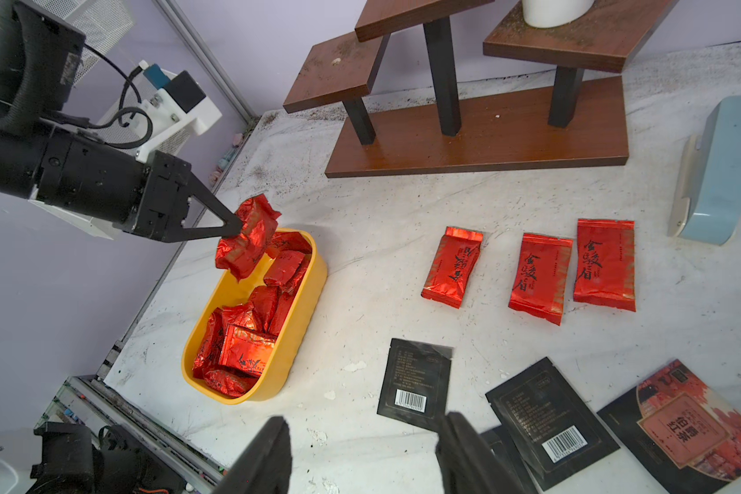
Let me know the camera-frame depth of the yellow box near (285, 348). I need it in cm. 40.4 cm
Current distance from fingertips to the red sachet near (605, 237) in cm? 39.0 cm
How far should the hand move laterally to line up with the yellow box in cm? 10.5 cm to the left
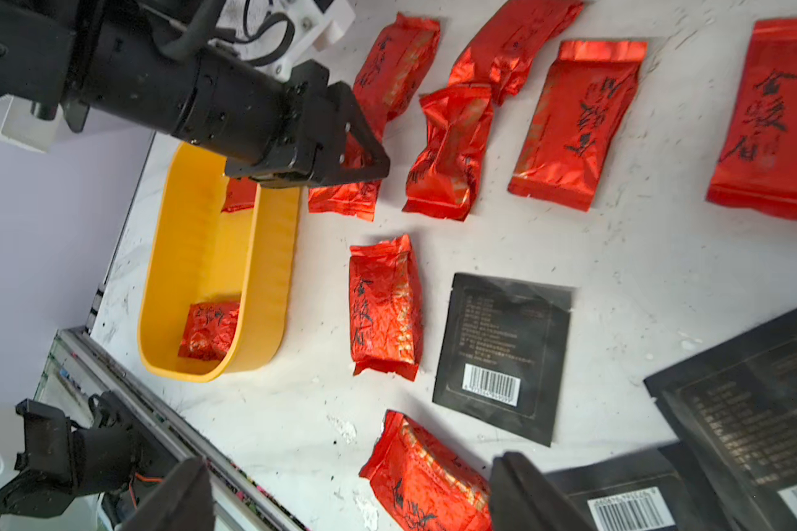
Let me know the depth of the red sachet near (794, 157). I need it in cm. 20.6 cm
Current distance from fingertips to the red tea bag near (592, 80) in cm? 27.9 cm
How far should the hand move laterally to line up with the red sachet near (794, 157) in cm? 22.0 cm to the right
